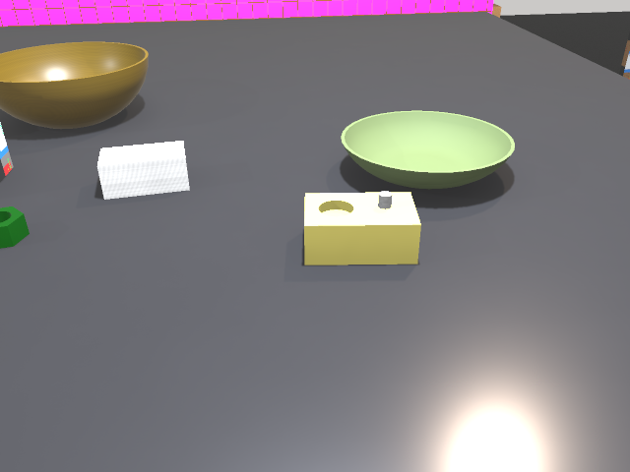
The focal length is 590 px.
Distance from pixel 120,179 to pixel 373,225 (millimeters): 224
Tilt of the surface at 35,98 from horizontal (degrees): 71
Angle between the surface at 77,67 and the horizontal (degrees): 62
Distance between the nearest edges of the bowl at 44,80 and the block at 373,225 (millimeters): 287
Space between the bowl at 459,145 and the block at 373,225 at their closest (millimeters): 33
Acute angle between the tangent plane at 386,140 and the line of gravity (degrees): 53
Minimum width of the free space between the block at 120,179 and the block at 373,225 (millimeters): 122
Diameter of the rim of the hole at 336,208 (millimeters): 24
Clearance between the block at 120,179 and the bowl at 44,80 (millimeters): 108
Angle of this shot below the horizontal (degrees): 30
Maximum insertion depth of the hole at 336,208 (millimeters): 7
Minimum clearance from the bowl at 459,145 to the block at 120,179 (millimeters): 132
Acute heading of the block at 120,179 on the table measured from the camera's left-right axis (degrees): 14
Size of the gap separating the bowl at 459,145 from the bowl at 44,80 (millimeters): 241
